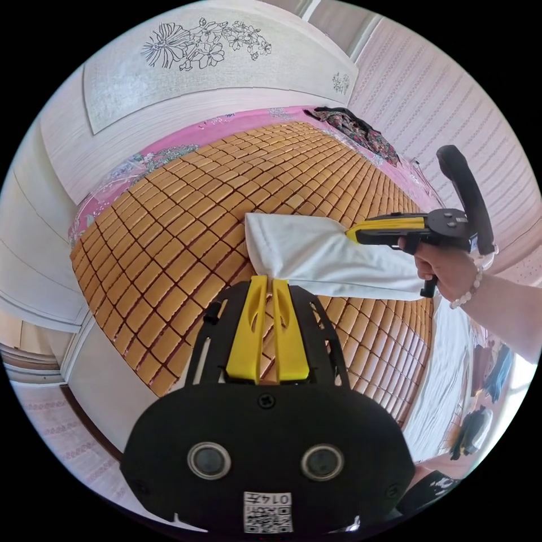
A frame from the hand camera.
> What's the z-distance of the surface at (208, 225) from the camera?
It's roughly 0.280 meters from the lens.
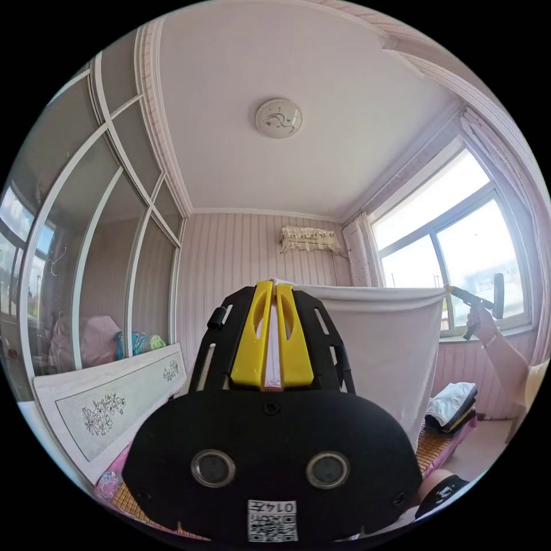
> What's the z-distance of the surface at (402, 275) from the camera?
It's roughly 2.021 meters from the lens.
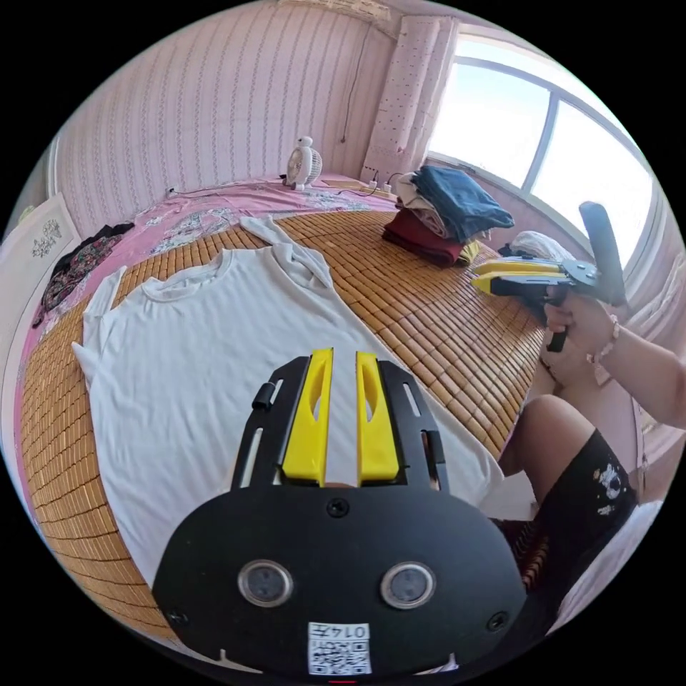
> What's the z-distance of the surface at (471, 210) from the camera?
It's roughly 0.575 meters from the lens.
